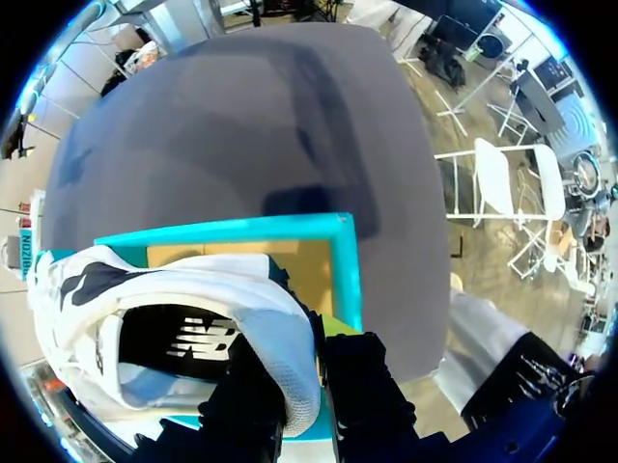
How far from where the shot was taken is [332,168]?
33.3cm

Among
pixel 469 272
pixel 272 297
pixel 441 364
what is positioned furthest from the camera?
pixel 469 272

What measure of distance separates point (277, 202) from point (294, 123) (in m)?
0.155

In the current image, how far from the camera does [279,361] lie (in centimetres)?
6.5

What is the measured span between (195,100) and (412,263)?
22.52 inches

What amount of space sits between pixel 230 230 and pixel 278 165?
7.17 inches

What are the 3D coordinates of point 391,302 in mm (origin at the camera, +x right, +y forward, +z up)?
(146, 322, -115)

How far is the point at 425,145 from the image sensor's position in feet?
1.115

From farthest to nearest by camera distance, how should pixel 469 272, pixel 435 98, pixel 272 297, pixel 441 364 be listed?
pixel 435 98 → pixel 469 272 → pixel 441 364 → pixel 272 297

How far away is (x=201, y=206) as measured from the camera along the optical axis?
12.89 inches

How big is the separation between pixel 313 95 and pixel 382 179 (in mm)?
223

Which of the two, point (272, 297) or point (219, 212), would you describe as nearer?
point (272, 297)

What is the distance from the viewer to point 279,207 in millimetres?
329

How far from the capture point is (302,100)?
341 mm

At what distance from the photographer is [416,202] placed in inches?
13.08

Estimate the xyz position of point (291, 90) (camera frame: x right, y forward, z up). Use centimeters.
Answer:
(-3.4, 34.3, 30.2)

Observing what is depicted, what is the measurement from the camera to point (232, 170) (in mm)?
331

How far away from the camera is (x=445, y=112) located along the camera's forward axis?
3.819 feet

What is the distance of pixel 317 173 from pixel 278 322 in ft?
0.959

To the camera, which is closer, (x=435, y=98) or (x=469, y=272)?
(x=469, y=272)

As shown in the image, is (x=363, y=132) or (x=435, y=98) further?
(x=435, y=98)

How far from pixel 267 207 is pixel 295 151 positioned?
0.361 feet

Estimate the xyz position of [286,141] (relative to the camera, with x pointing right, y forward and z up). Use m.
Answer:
(-0.038, 0.335, 0.169)
